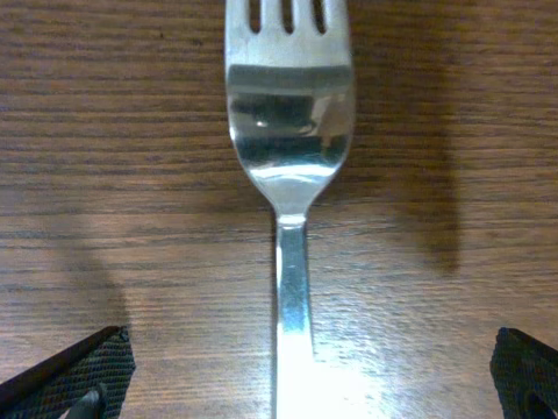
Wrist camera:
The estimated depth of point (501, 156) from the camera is 10.0 cm.
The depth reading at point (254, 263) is 10.3 cm.
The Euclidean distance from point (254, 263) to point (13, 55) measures 7.3 cm.
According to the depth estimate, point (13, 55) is 8.7 cm from the camera.
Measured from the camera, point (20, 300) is 10.2 cm away.
